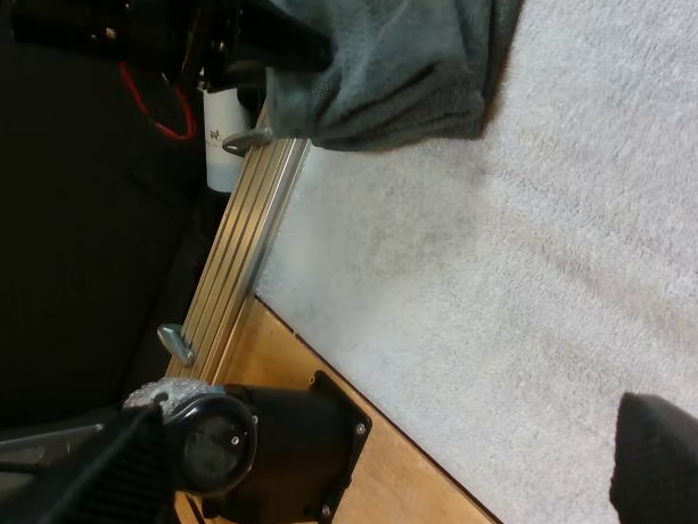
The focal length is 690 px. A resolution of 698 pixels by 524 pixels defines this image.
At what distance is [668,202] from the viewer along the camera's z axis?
1.171 ft

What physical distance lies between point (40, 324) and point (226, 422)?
3.207 feet

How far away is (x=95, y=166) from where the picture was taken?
1202mm

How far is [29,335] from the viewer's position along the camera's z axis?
48.07 inches

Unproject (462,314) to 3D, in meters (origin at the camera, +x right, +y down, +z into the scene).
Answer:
(0.075, 0.035, 0.457)

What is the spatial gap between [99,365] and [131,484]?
130.4 centimetres

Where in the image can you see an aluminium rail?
(246, 240)

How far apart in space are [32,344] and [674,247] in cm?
114.4

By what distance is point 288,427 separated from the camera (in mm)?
482

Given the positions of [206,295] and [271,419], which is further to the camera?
[206,295]

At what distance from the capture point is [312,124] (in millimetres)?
470

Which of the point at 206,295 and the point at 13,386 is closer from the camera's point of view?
the point at 206,295

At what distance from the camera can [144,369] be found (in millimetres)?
1317

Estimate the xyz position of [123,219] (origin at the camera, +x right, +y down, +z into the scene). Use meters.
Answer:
(-0.404, -0.076, 1.256)

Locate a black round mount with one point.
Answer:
(269,445)

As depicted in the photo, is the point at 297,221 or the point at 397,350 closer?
the point at 397,350

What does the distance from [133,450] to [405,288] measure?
1.369ft

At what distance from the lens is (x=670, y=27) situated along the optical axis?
1.221ft

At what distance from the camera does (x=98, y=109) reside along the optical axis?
117.8cm

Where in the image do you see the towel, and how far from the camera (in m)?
(404, 57), 0.438 m
